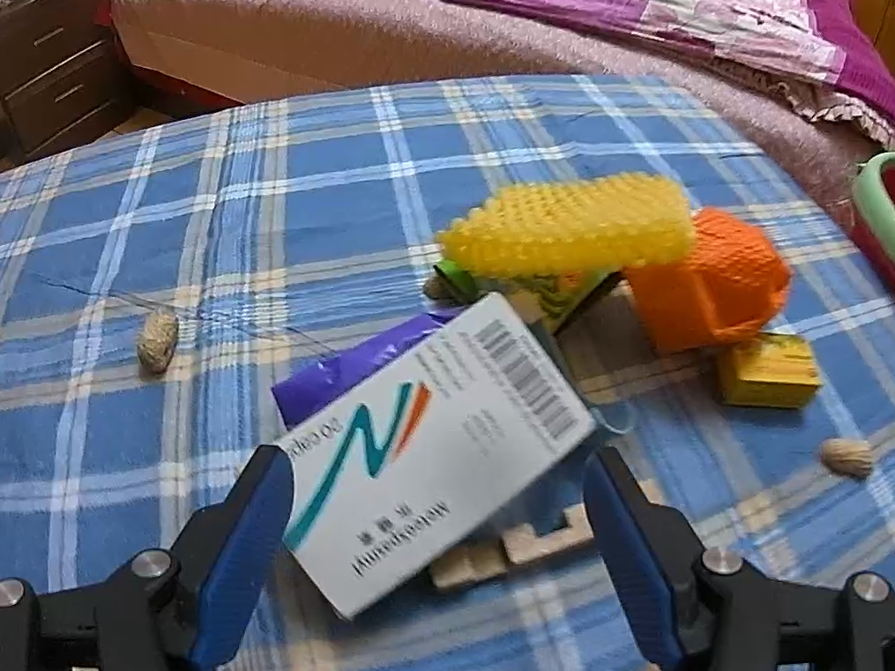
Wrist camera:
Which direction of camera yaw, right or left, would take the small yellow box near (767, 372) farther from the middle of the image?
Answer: left
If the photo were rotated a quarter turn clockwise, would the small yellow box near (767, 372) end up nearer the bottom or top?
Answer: bottom
